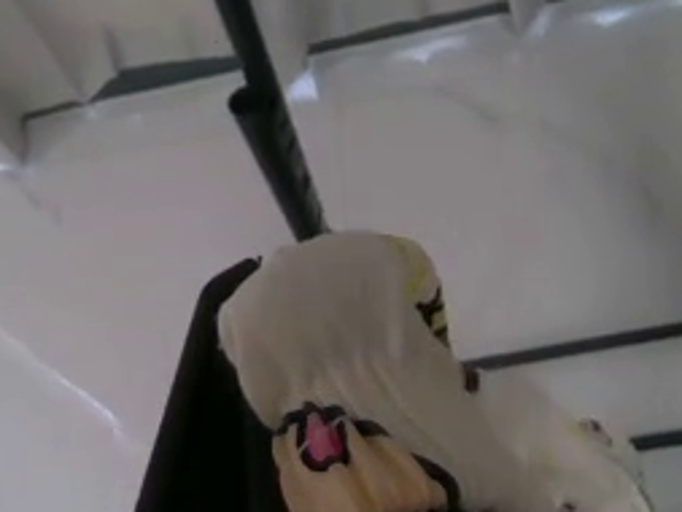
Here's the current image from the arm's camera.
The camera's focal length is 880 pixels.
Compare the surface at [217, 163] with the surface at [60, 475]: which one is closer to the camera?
The surface at [60, 475].

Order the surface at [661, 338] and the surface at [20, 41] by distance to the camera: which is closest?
The surface at [661, 338].

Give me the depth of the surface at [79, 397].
About 1.34m.

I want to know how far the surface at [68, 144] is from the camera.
About 1.58m.

